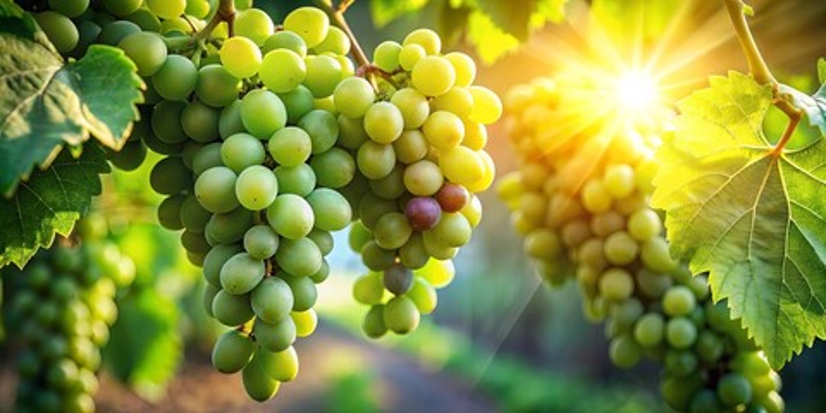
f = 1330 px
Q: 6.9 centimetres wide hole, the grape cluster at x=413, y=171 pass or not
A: Yep
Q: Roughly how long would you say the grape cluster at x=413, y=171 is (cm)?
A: 12.3 centimetres
